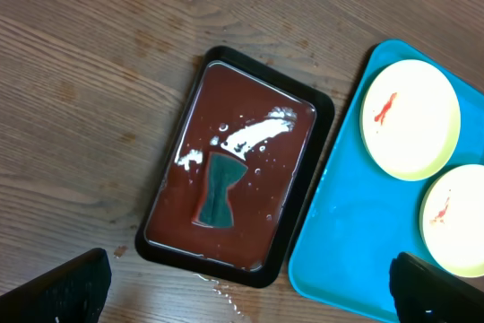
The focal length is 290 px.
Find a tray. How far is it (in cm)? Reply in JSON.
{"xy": [360, 229], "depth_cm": 45.4}
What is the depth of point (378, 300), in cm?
47.0
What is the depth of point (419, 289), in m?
0.081
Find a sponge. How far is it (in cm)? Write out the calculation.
Location: (227, 170)
Endpoints: (212, 227), (229, 156)
Span in the image = √((229 − 212)² + (227 − 156)²) = 73 px
Physical span ≈ 9.7 cm
Depth = focal length × physical span / span in the image = 290 × 9.7 / 73 = 38.5 cm
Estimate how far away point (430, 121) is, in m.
0.477
